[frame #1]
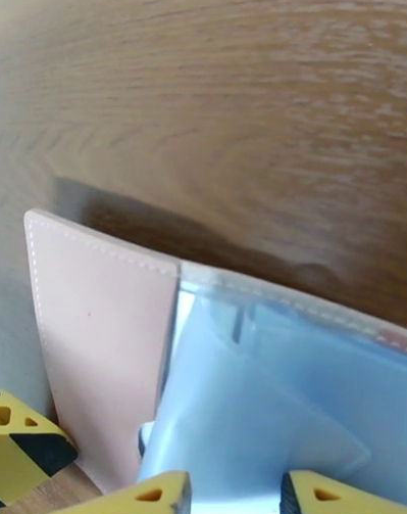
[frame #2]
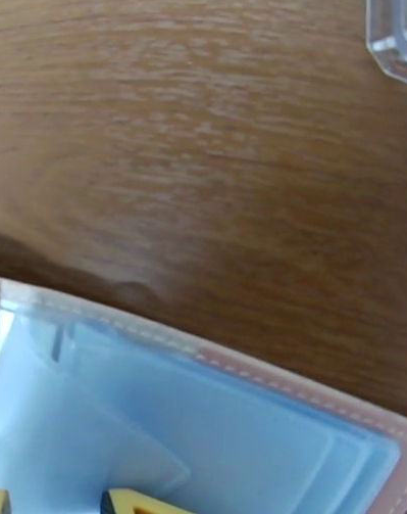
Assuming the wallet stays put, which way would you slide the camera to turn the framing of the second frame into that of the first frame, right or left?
left
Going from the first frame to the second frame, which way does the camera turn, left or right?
right
